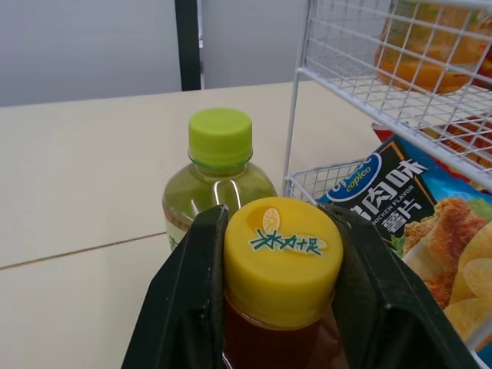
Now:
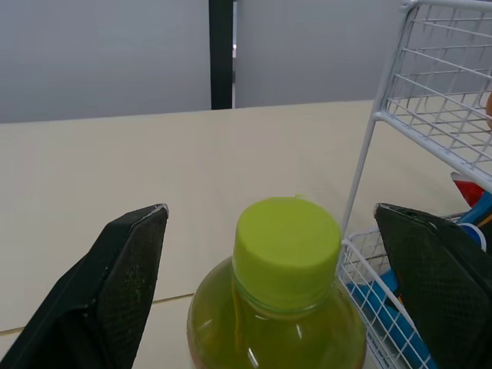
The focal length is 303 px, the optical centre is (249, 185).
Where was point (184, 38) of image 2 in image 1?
[152, 28]
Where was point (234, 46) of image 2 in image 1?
[200, 37]
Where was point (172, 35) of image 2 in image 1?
[140, 26]
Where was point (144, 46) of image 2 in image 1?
[114, 36]
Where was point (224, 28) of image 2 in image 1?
[190, 18]
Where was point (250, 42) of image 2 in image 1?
[214, 31]
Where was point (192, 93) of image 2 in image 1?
[163, 81]
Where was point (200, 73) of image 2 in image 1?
[169, 61]
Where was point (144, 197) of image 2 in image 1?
[125, 166]
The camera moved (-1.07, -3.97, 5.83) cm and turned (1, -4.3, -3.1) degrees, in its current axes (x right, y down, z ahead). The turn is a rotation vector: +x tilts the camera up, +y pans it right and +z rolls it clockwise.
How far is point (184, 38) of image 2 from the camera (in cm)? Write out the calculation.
In image 1: (152, 28)
Lens distortion: small
Corrected for the turn = (152, 28) rotated by (-1, 4.3, 3.1) degrees = (185, 33)
Parallax in y = 33 − 38 = -5 px, too small to triangulate
Depth by eye ≈ 61.8 cm
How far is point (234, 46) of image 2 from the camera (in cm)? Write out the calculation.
In image 1: (200, 37)
Lens distortion: small
Corrected for the turn = (200, 37) rotated by (-1, 4.3, 3.1) degrees = (231, 43)
Parallax in x = 231 − 234 = -3 px, too small to triangulate
Depth by eye ≈ 66.9 cm
